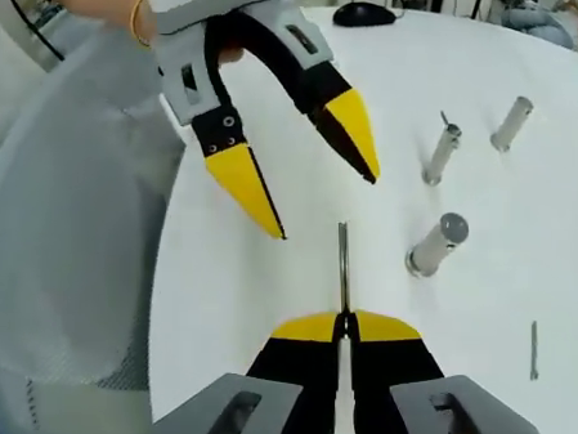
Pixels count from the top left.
depth diff the spot at (520, 189) - the spot at (242, 200): 7.6 cm
viewer distance to the spot at (484, 112): 24.3 cm
extra camera distance the spot at (325, 31) compared to the spot at (389, 217): 15.6 cm
